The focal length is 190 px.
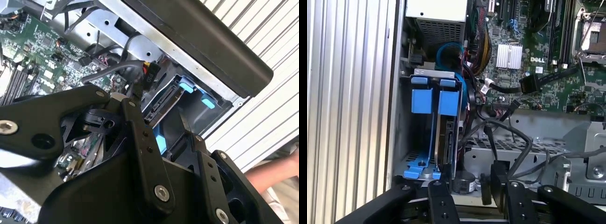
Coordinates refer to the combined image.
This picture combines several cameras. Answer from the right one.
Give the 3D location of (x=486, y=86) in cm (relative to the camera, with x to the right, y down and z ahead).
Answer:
(4.1, -3.8, 25.4)

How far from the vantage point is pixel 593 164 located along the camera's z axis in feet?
0.872

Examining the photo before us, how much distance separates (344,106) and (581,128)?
413 mm

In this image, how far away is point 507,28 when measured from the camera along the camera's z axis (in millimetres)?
330

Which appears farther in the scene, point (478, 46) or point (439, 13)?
point (478, 46)

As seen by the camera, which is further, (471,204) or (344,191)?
(344,191)

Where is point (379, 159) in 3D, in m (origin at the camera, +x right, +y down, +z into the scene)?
(-0.152, 0.088, 0.360)

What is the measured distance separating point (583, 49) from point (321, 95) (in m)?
0.498

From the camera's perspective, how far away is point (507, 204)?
0.311 ft

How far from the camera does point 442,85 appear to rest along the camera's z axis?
0.643 feet

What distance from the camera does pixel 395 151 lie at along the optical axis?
0.218 meters

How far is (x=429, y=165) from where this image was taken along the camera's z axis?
0.793 feet

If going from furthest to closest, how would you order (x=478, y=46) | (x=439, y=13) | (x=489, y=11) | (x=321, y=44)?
(x=321, y=44) → (x=489, y=11) → (x=478, y=46) → (x=439, y=13)

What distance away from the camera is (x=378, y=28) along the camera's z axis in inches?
13.72

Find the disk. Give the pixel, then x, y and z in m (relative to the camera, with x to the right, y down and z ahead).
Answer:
[446,139], at (-0.012, 0.029, 0.210)

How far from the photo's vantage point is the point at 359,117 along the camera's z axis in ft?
1.163

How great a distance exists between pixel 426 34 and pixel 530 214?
0.218 metres

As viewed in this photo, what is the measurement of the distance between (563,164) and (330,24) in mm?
448
